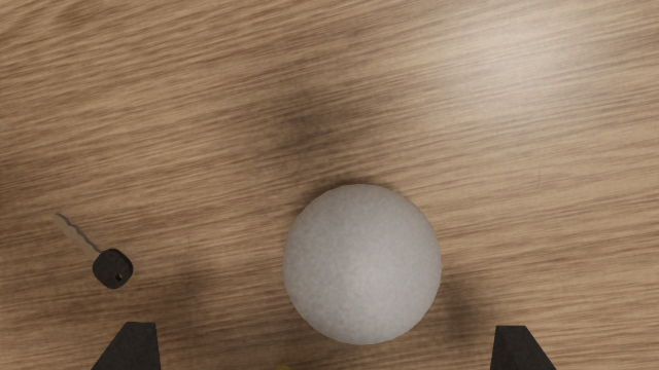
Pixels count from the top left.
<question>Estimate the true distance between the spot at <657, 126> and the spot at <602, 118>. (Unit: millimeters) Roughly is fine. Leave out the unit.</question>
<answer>22</answer>
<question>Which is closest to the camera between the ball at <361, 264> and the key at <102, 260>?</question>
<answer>ball</answer>
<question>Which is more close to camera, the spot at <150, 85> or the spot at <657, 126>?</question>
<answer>spot at <657, 126></answer>
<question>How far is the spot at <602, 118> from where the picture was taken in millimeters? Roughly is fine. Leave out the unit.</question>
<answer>217</answer>
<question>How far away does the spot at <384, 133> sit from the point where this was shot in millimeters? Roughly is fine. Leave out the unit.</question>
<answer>234</answer>
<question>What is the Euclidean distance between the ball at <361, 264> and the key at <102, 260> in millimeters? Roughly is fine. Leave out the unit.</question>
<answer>160</answer>
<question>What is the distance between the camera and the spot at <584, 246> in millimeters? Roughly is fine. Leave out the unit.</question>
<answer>228</answer>
